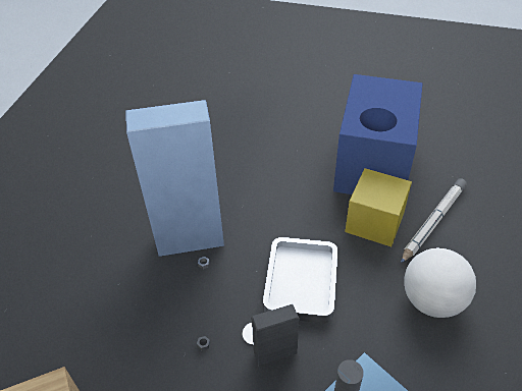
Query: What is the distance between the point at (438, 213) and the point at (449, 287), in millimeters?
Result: 119
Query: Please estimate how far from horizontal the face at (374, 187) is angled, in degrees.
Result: 0
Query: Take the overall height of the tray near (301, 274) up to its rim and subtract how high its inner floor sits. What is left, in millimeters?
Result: 8
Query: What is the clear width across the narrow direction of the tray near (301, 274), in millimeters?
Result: 51
